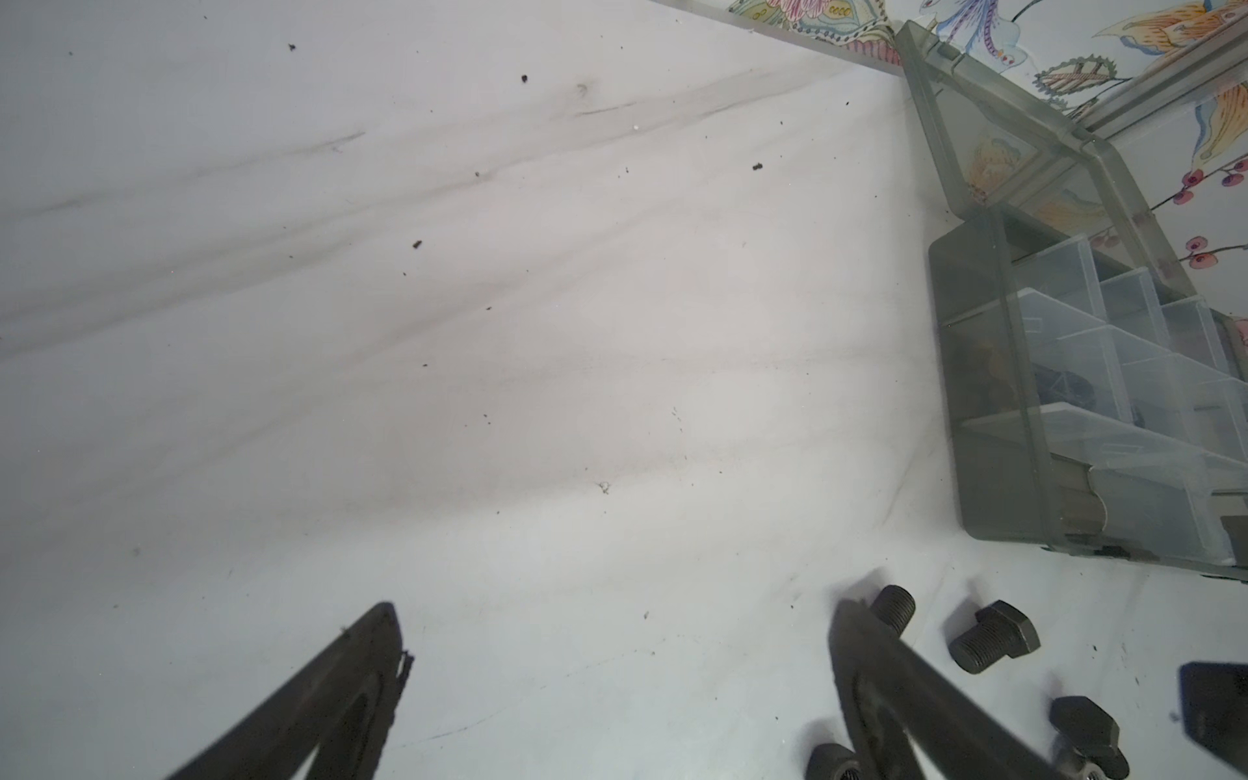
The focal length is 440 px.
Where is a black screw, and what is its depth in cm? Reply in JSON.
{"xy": [1003, 635], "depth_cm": 22.6}
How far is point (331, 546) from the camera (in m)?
0.151
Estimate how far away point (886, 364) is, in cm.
27.2
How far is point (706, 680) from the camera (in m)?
0.184
